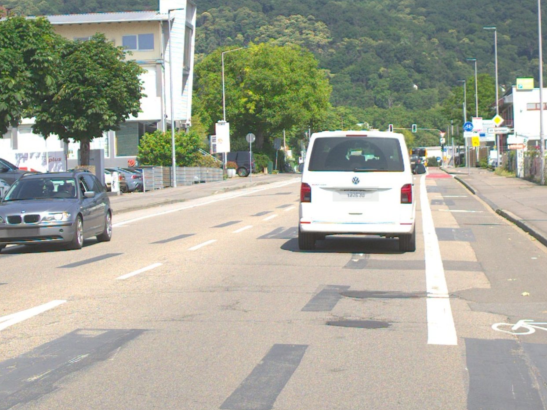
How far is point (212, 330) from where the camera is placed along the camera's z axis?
13.5 metres

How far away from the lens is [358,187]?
2336cm

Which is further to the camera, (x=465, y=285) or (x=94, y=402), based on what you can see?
(x=465, y=285)

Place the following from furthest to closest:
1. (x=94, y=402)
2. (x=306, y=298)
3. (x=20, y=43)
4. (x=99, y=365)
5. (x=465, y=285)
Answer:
(x=20, y=43)
(x=465, y=285)
(x=306, y=298)
(x=99, y=365)
(x=94, y=402)

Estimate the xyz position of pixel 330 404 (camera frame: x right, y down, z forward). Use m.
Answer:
(0.37, 1.29, 9.79)

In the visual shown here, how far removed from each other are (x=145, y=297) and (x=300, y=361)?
5.48 metres

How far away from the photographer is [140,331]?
13.4m

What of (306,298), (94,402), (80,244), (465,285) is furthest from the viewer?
(80,244)

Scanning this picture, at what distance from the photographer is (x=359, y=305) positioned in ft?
52.4

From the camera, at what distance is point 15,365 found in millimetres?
11209

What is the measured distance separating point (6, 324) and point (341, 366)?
390 cm

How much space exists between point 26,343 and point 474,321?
4457 mm

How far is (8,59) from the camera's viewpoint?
46.5 metres

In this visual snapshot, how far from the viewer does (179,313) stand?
1509 centimetres

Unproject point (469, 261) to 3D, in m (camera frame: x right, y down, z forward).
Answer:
(2.92, 0.84, 22.45)

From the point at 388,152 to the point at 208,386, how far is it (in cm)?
1340

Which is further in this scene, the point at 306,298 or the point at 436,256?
the point at 436,256

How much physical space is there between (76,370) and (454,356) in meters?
3.07

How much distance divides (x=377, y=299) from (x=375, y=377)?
605cm

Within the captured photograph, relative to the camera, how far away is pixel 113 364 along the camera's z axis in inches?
443

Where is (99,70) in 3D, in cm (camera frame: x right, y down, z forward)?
(-705, -539, 6063)

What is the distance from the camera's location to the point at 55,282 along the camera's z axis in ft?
61.8

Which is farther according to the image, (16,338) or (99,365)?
(16,338)
